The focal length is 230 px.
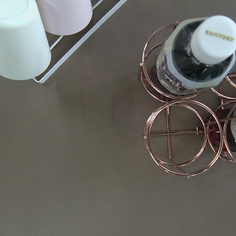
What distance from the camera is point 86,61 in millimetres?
376

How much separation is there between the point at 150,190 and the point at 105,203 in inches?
2.95

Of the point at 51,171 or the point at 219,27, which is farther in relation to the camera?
the point at 51,171

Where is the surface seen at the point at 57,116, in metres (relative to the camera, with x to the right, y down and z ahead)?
(-0.098, -0.002, 0.377)

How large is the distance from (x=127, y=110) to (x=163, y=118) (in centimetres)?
6.0

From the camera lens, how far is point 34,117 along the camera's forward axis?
14.92 inches

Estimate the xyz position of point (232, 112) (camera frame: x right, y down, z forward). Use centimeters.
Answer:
(13.3, -0.6, 25.7)

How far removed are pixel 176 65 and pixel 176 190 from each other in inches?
9.68

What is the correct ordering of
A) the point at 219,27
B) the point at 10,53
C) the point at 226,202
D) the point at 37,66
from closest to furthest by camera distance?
1. the point at 219,27
2. the point at 10,53
3. the point at 37,66
4. the point at 226,202

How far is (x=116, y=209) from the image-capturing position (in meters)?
0.366

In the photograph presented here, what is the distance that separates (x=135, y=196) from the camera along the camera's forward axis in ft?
1.197

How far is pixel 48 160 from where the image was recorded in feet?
1.232

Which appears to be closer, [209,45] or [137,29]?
[209,45]

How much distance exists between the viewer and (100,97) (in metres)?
0.374

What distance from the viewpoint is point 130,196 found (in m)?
0.366

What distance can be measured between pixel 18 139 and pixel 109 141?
0.481 ft

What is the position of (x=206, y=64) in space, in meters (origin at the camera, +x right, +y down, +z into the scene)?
(0.064, -0.039, 0.164)

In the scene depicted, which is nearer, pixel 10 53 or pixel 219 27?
pixel 219 27

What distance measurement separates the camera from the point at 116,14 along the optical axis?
375mm

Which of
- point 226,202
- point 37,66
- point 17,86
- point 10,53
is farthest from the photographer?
point 17,86

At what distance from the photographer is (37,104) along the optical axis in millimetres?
379

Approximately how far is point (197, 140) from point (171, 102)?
0.131m

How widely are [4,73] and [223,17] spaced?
0.777 ft
